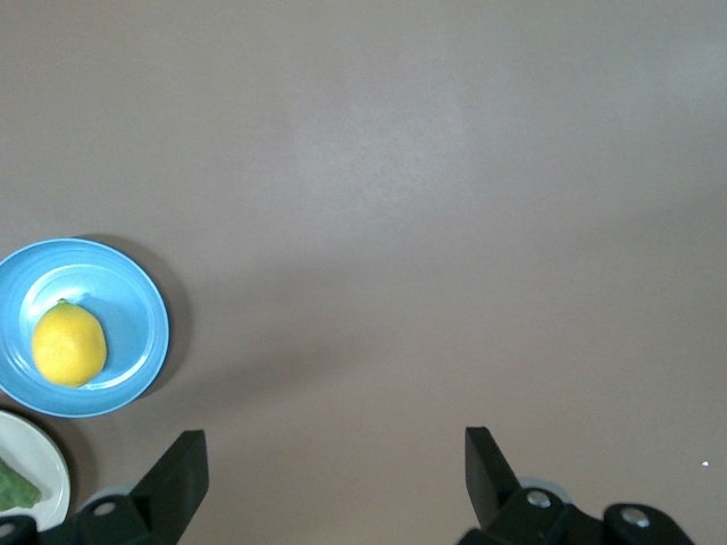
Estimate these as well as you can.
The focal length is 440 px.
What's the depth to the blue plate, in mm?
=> 481 millimetres.
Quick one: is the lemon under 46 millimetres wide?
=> No.
